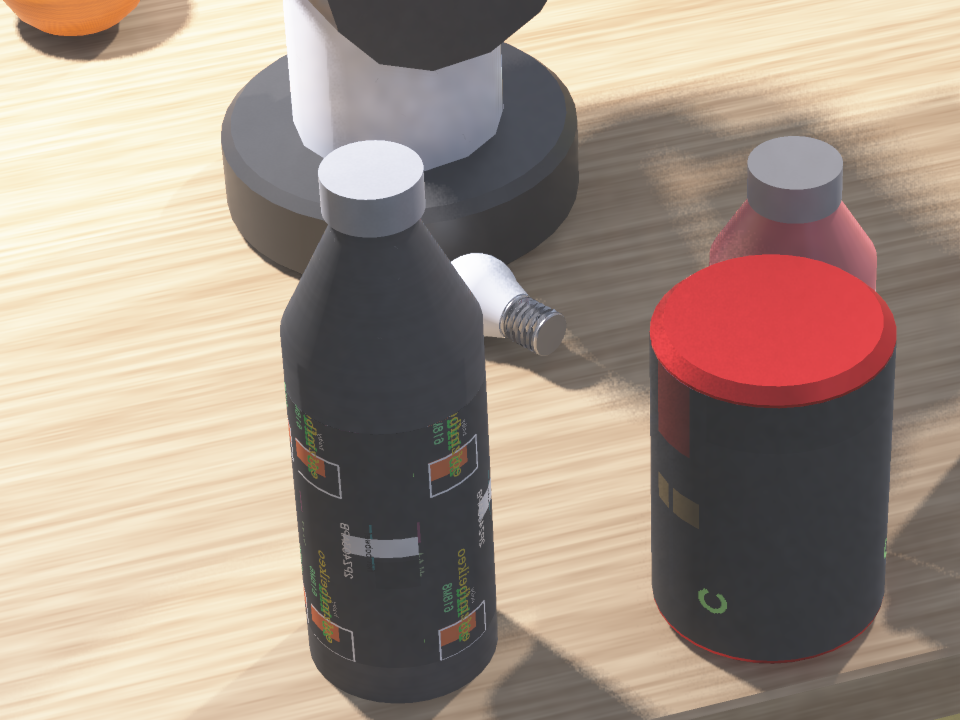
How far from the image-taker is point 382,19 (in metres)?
1.128

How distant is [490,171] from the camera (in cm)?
119.3

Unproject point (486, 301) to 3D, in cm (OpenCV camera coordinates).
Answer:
(0.2, -2.0, 115.2)

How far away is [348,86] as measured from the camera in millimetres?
1176

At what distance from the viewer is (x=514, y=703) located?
102.3cm

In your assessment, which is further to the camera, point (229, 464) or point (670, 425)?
point (229, 464)

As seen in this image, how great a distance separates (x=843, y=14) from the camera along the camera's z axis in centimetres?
133.5

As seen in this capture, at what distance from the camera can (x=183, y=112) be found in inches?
51.02

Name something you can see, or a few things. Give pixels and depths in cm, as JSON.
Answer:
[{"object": "bulb", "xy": [510, 305], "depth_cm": 115.0}, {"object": "bottle", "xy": [389, 440], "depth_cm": 96.2}]

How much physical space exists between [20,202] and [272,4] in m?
0.163

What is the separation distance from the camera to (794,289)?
1.004 metres

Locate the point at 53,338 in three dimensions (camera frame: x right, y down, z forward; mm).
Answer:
(-152, -8, 1182)

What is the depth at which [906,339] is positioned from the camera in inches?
45.77

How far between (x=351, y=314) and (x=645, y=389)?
0.727 ft

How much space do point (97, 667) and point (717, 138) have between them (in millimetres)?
358

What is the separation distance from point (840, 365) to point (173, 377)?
0.285m

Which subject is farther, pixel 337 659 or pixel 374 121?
pixel 374 121

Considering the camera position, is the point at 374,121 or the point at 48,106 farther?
the point at 48,106
